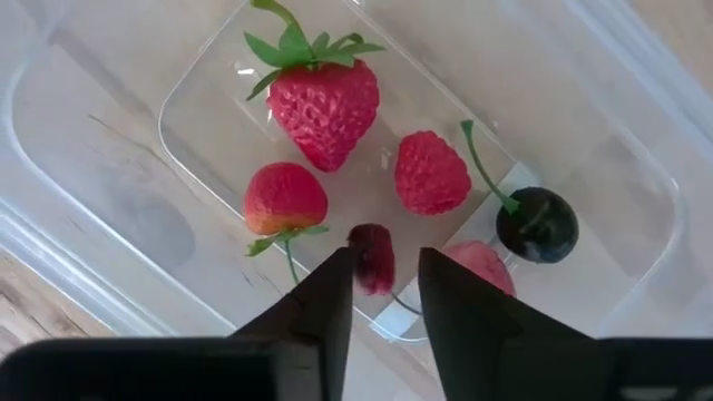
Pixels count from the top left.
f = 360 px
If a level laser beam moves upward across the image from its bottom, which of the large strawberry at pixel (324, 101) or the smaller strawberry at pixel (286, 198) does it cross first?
the smaller strawberry
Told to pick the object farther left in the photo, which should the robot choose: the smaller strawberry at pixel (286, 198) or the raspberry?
the smaller strawberry
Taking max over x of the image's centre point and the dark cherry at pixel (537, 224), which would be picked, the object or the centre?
the object
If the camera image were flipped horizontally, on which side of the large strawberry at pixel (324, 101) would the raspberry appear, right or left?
left
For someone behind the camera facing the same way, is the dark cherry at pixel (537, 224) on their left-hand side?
no
